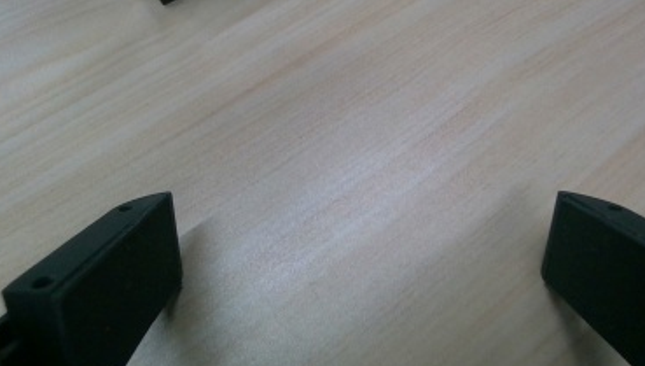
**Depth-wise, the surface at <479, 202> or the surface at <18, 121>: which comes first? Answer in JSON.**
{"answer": "surface at <479, 202>"}

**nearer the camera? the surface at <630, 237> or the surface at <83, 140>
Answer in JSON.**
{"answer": "surface at <630, 237>"}

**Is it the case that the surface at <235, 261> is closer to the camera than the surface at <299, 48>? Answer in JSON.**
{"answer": true}

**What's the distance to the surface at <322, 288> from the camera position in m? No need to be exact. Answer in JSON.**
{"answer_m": 0.12}

